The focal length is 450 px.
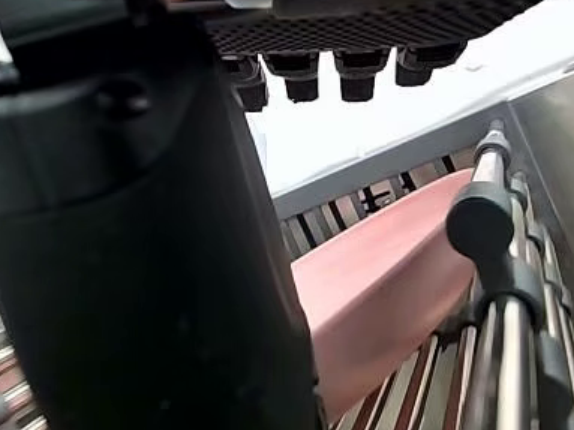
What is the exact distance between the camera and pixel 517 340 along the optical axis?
0.254ft

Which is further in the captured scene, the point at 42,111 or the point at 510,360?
the point at 510,360

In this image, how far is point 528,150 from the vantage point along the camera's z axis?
250 mm

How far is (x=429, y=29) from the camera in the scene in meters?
0.068

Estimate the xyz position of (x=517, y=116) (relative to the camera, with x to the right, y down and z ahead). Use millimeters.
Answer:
(134, -57, 248)

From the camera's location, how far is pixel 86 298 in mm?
47

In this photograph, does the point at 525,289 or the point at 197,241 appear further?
the point at 525,289

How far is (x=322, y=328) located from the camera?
0.104 meters

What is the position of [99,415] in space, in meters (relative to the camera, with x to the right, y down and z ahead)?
(-0.019, 0.021, 0.050)

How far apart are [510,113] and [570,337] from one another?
0.188 metres

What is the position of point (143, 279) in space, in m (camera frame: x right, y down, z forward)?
(-0.014, 0.006, 0.046)

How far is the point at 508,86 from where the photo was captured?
0.331 meters

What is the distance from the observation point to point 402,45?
75 mm

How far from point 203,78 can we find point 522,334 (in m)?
0.069

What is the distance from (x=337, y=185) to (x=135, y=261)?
26.5cm

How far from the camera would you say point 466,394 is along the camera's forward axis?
7.3cm

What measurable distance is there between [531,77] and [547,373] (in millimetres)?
311

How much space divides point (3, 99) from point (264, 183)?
3.1 cm

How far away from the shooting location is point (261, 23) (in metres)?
0.064
